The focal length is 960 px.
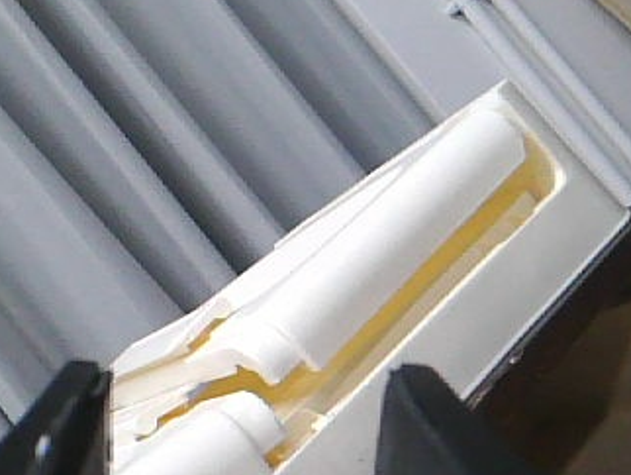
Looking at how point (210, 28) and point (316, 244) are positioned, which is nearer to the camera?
point (316, 244)

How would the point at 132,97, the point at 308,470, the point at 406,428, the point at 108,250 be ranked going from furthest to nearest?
the point at 132,97
the point at 108,250
the point at 308,470
the point at 406,428

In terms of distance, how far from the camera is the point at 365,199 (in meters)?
0.398

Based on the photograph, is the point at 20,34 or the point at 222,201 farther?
the point at 222,201

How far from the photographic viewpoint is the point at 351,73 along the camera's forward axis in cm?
104.1

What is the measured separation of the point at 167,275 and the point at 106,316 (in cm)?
7.6

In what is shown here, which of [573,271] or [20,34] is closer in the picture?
[573,271]

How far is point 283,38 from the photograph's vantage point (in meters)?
1.032

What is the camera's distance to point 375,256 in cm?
34.2

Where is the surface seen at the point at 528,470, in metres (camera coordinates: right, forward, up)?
(0.018, 0.085, -0.019)

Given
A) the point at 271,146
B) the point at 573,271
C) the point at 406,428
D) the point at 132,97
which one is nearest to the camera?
the point at 406,428

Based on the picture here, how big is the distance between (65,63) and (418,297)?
0.656 metres

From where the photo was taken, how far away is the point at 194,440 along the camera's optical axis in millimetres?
303

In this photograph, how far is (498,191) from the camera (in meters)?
0.371

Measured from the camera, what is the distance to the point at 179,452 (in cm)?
30.0

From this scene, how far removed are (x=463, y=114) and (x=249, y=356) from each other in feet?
0.488

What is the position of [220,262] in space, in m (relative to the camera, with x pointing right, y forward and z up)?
(-0.088, 0.898, -0.023)

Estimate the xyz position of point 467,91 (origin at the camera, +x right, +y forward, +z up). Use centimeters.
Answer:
(16.8, 107.9, 16.3)

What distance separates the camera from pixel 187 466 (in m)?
0.297

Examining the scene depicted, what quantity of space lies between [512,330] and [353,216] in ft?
0.227

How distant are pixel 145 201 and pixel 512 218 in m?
0.554

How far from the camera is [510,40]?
1098mm

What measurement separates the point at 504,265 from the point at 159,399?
0.136 meters
